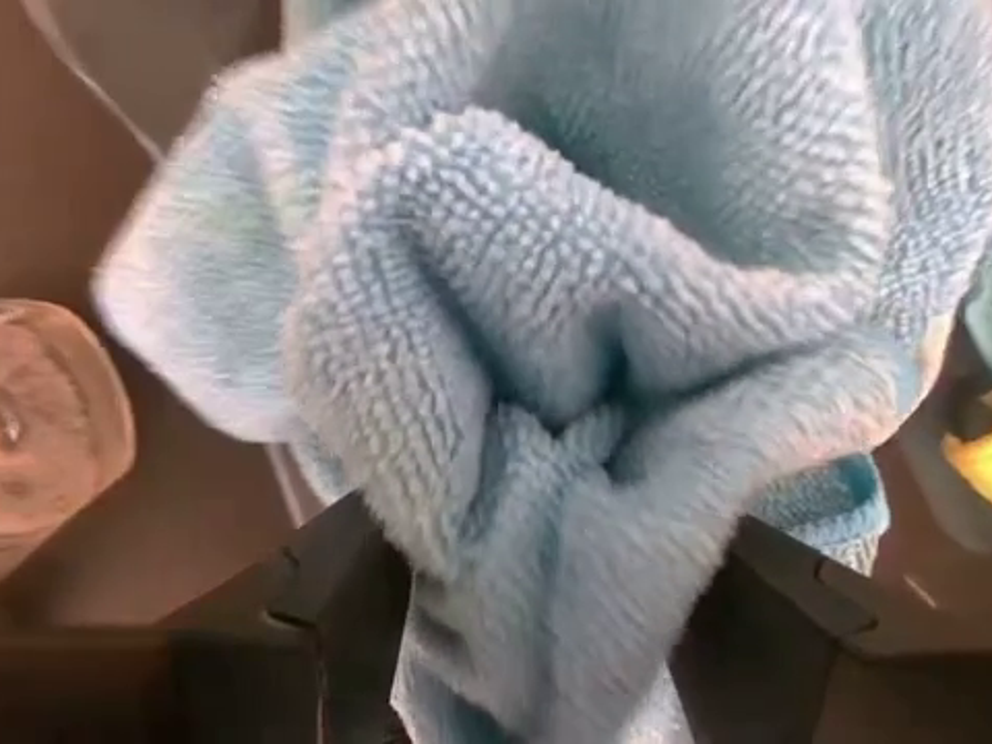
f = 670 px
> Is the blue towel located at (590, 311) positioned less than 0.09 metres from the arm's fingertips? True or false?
true
